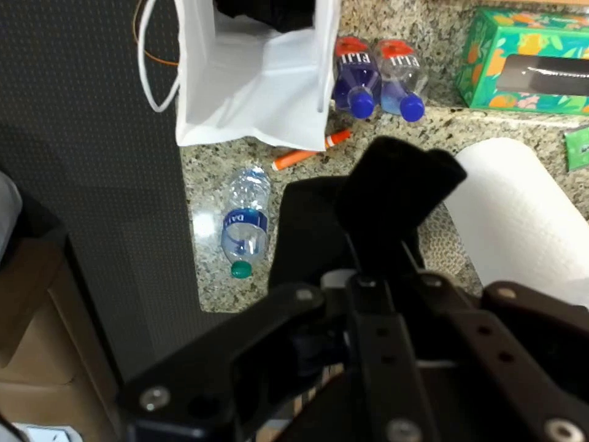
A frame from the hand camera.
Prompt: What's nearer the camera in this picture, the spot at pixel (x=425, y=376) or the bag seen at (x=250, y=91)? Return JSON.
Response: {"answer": "spot at pixel (x=425, y=376)"}

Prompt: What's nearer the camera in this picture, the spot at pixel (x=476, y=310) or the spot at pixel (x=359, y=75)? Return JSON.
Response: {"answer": "spot at pixel (x=476, y=310)"}

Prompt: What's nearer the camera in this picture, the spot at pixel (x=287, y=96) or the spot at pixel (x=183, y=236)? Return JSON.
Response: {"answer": "spot at pixel (x=287, y=96)"}

